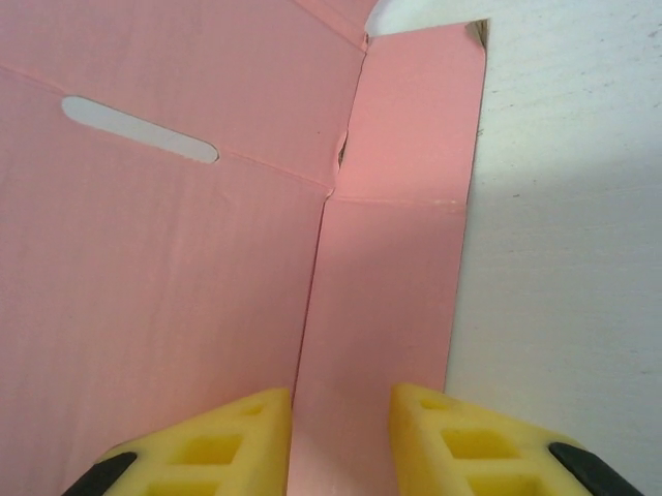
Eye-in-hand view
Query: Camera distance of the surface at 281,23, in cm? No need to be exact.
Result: 9
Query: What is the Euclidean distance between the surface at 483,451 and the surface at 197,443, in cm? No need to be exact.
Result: 5
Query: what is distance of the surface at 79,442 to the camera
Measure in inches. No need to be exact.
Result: 3
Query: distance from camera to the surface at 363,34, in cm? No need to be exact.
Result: 11
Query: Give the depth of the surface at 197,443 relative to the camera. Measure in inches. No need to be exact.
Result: 3
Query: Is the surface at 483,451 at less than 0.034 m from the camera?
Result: No.
